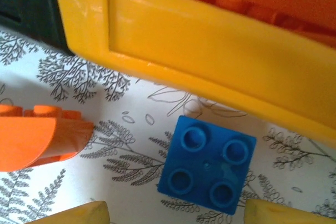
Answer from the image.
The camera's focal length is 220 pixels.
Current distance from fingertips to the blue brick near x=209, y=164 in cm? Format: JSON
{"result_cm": 2.6}
